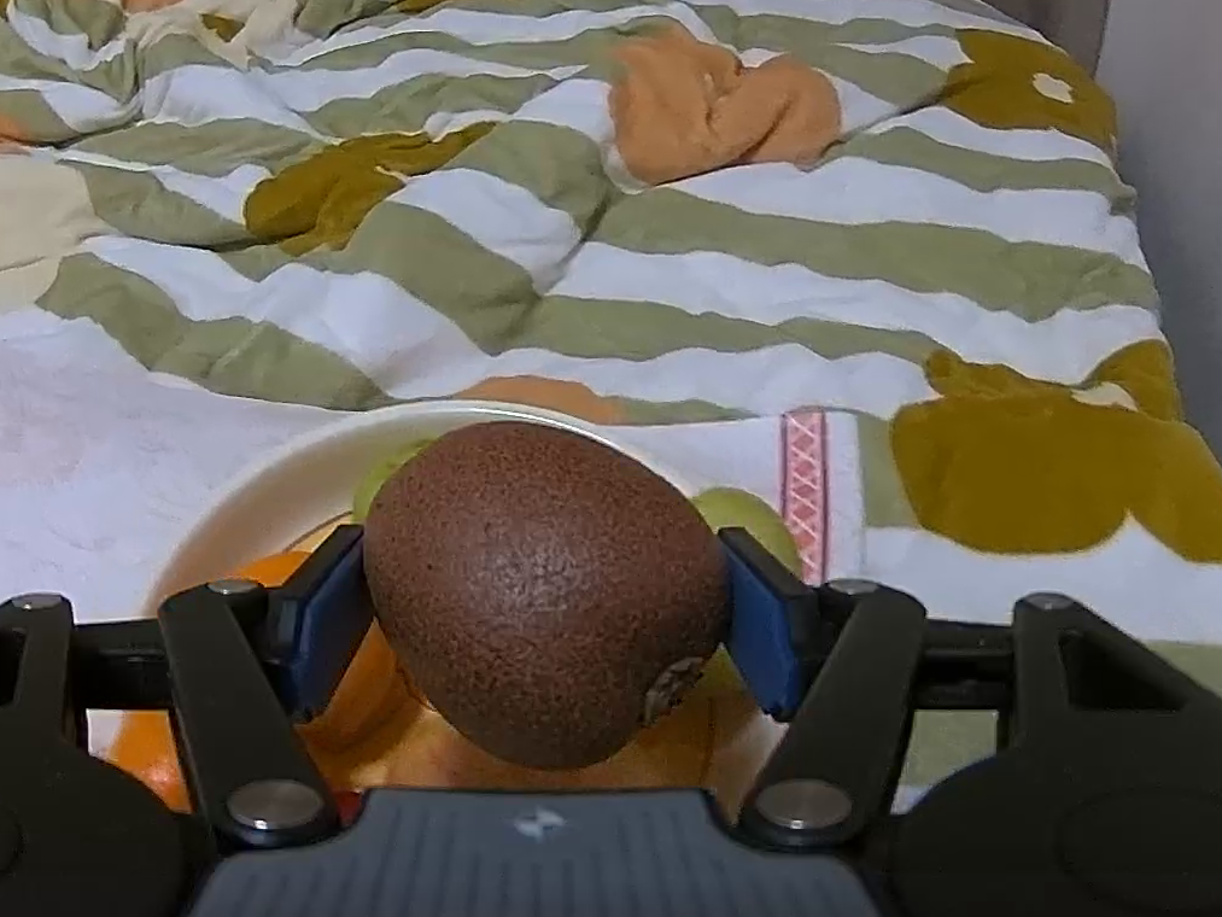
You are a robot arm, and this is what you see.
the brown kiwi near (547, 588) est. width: 1.8 inches.
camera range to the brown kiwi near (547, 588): 4.4 inches.
